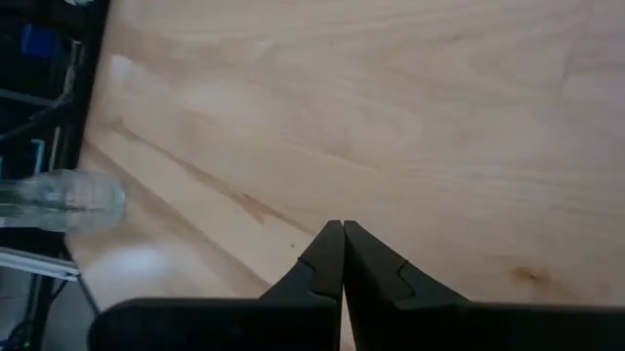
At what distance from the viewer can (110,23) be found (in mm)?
474

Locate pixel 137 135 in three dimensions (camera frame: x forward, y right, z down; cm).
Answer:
(37.4, -21.0, -4.9)

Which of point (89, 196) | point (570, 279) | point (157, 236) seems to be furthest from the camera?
point (89, 196)

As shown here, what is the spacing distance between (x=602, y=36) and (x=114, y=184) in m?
0.44

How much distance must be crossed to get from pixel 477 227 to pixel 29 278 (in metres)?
0.72

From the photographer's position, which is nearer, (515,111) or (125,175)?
(515,111)

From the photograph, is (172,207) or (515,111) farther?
(172,207)

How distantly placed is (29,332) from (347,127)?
2.295 ft

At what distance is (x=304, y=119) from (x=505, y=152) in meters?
0.12

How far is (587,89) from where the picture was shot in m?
0.12

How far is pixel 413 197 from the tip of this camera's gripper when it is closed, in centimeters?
5.9

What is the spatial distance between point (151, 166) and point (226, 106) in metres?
0.14

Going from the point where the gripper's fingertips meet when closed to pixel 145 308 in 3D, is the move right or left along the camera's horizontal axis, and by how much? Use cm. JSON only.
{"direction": "left", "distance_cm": 2.9}

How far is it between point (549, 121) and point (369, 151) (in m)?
0.08

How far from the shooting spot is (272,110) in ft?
0.73

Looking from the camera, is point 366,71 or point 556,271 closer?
point 556,271

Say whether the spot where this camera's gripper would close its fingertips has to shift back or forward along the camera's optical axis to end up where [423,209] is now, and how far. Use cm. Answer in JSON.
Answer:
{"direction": "forward", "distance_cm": 4.1}

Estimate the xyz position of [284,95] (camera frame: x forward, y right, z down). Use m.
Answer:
(0.217, -0.020, -0.056)

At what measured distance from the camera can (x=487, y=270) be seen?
5.13 inches

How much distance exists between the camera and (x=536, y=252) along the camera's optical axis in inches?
4.73

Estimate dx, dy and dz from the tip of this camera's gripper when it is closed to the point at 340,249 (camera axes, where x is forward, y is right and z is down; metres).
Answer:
(-0.028, -0.004, 0.000)

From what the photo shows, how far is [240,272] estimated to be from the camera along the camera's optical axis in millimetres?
231

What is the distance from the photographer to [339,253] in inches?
3.05

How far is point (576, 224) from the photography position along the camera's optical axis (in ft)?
0.37

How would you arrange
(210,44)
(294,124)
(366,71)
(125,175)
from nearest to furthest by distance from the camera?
(366,71), (294,124), (210,44), (125,175)

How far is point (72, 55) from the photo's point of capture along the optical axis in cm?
49.6

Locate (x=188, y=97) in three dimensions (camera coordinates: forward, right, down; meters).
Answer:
(0.302, -0.119, -0.076)
